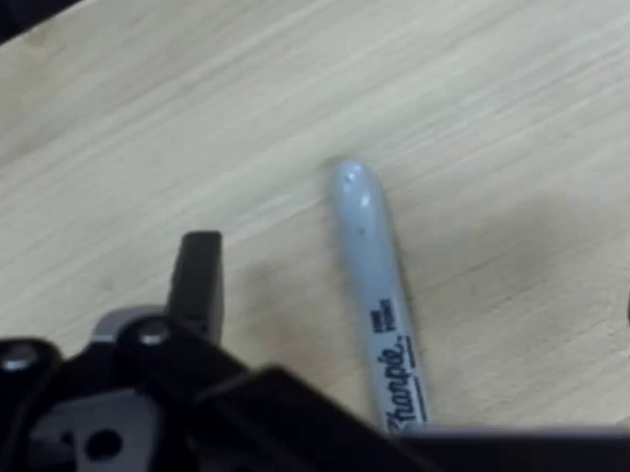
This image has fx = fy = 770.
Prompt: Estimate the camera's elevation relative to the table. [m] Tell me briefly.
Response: The lens's height over the table is 0.179 meters.

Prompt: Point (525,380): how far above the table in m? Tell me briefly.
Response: Relative to the table, the height of point (525,380) is 0.000 meters.

